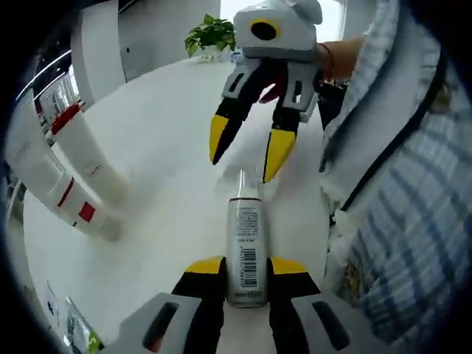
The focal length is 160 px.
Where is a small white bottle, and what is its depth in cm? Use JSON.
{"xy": [245, 246], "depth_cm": 10.2}
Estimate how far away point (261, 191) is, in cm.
16.7
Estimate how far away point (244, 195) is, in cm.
12.4
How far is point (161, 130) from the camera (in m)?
0.24
